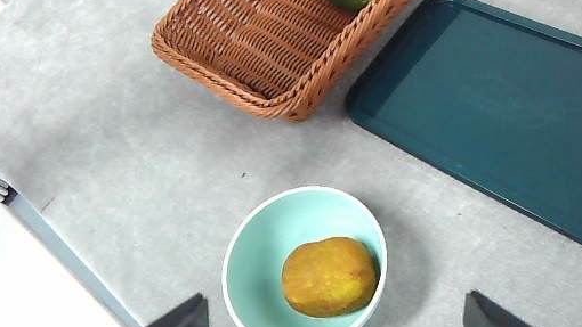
To be level with the brown-yellow fruit, the gripper must still advance 21 cm.
Distance from the fingertips to the flat dark tray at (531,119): 35 cm.
Compared with the jaws, the teal bowl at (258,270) is off to the left.
